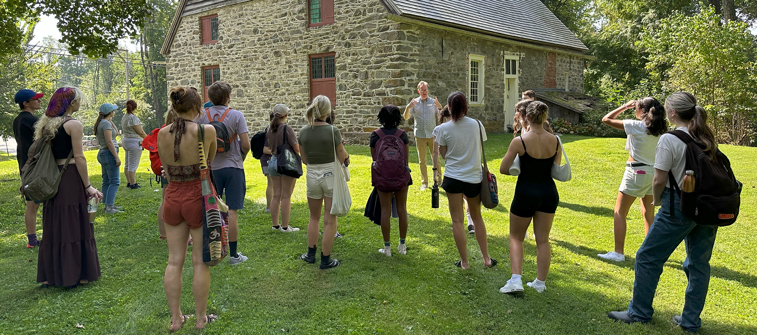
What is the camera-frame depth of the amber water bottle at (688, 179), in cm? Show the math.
Edges: (689, 169), (687, 192)
Physical size across the view ≈ 15.9 cm
Size in the image = √((689 - 687)² + (192 - 169)²) = 23 px
Focal length ≈ 490 px
Depth = focal length · physical size / size in the image = 490 · 15.9 / 23 = 338.7 cm
